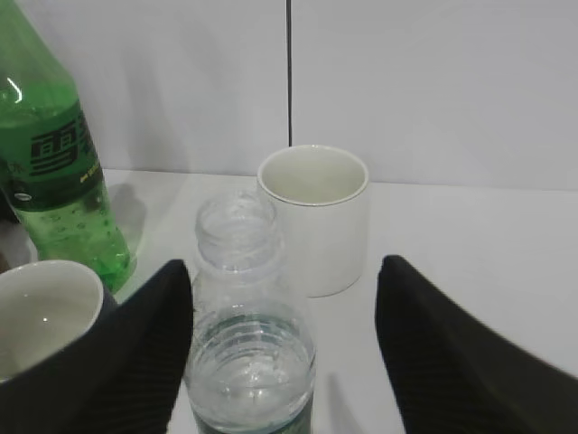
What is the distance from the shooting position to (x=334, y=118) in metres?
0.428

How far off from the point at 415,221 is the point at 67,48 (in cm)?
36.2

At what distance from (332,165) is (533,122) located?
0.196m

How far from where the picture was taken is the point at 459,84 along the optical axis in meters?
0.391

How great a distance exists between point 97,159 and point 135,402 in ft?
0.809

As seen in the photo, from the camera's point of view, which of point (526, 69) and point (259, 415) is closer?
point (259, 415)

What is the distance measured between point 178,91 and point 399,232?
24.8 centimetres

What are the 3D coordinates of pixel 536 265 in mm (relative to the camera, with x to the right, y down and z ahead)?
(190, 50, 346)

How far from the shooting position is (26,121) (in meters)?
0.247

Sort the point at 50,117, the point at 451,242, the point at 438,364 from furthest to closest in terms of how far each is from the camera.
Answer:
the point at 451,242 > the point at 50,117 > the point at 438,364

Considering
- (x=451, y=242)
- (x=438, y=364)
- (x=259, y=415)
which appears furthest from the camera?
(x=451, y=242)

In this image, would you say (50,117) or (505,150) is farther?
(505,150)

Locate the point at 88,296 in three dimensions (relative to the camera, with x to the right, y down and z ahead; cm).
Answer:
(-11.5, 5.4, 25.4)

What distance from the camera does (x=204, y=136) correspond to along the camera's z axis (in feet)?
1.505

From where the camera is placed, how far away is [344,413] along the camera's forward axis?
0.829 feet

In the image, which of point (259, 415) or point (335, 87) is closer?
point (259, 415)

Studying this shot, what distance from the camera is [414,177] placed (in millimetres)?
449

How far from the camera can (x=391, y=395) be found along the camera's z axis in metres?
0.260

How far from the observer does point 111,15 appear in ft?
1.302

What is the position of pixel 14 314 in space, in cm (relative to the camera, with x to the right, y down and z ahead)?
(-15.7, 6.5, 25.4)

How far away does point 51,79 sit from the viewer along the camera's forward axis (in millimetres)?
258

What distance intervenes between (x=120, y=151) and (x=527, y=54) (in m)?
0.404
